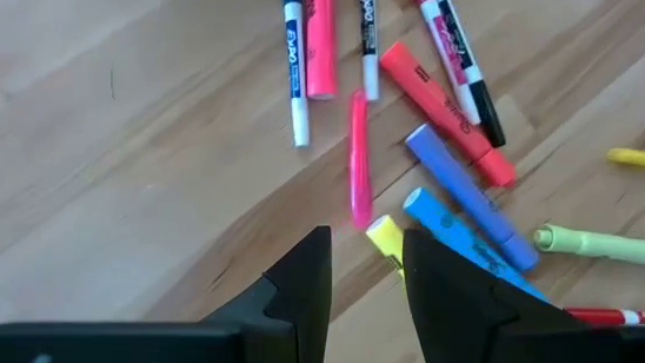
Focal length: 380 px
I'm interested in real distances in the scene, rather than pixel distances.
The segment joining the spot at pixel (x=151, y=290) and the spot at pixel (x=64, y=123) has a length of 111 millimetres.
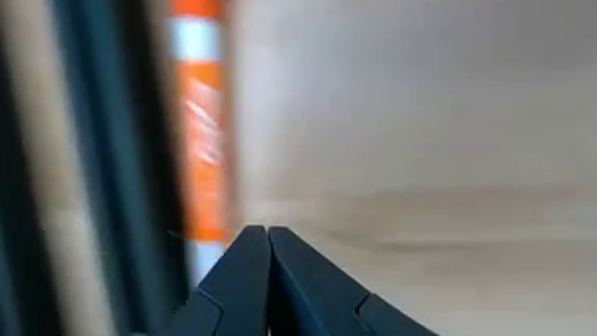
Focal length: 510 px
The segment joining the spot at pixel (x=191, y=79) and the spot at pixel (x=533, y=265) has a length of 94 millimetres.
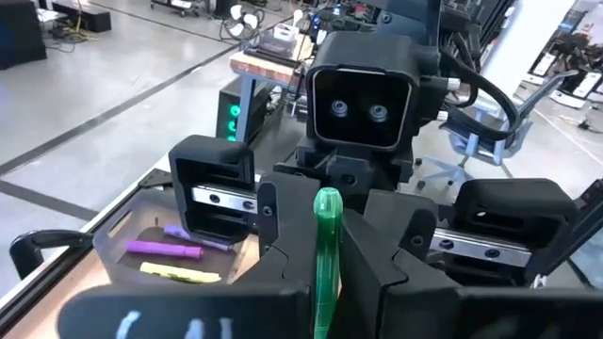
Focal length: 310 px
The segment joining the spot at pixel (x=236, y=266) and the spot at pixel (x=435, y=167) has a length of 2285 millimetres.
